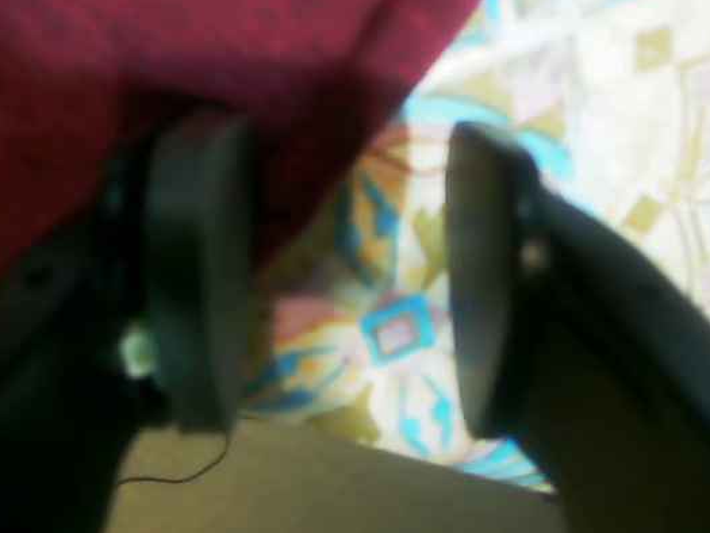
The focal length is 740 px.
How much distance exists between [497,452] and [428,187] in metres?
0.07

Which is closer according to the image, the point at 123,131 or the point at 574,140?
the point at 123,131

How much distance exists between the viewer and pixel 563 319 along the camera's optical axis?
0.08 metres

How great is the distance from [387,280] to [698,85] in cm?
6.8

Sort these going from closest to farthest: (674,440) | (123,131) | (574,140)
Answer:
(674,440), (123,131), (574,140)

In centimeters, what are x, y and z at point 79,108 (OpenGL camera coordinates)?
(-4.1, 2.3, -10.7)

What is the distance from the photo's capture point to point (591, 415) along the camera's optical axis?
0.266 ft

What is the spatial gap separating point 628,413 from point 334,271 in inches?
2.62

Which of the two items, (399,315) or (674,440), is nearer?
(674,440)

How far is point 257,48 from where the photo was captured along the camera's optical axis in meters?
0.11

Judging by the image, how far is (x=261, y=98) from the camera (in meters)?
0.11

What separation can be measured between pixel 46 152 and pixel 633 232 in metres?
0.11

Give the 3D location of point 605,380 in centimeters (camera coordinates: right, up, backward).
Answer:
(2.5, -1.1, -7.7)

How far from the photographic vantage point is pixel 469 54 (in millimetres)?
121

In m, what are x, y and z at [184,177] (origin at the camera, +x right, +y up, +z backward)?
(-0.019, 0.010, -0.083)

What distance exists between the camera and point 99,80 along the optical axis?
0.11m

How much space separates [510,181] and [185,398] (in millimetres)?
48

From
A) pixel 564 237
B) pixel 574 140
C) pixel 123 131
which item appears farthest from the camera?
pixel 574 140

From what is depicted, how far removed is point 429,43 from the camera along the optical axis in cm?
11.8

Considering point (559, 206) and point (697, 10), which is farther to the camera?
point (697, 10)

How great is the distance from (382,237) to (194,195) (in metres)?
0.05

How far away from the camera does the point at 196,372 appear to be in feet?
0.29

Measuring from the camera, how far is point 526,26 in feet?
0.40
